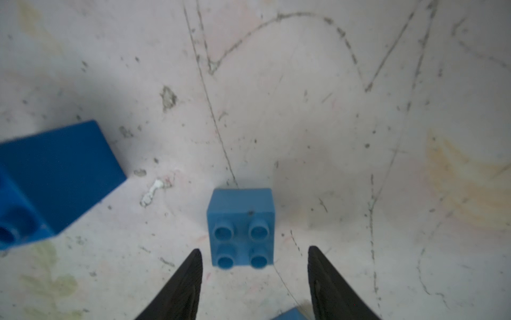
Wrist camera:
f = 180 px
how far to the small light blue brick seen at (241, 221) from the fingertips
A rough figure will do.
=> 3 centimetres.
